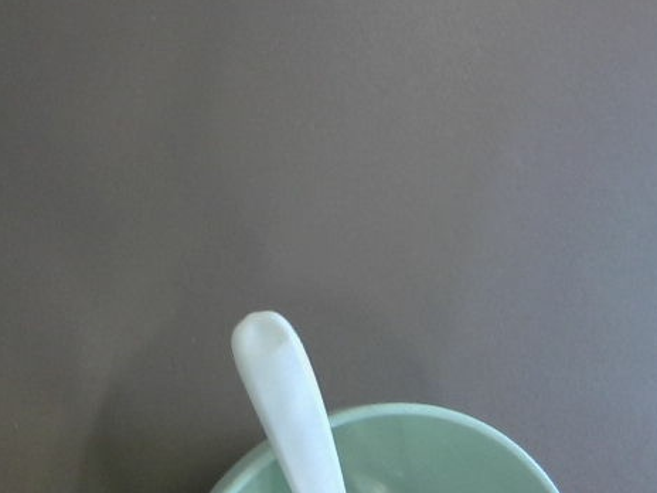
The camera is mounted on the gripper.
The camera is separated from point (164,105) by 226 millimetres.
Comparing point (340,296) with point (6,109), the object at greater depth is point (340,296).
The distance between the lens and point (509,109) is 274 millimetres.
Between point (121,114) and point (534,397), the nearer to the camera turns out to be point (121,114).
